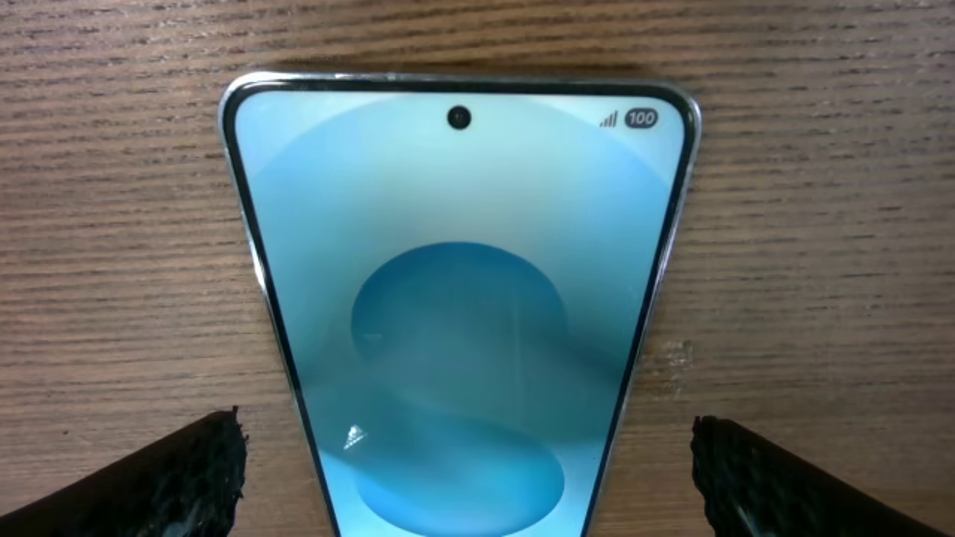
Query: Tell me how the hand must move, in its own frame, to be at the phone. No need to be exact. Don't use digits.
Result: Left zero centimetres, then up five centimetres, then forward one centimetre.
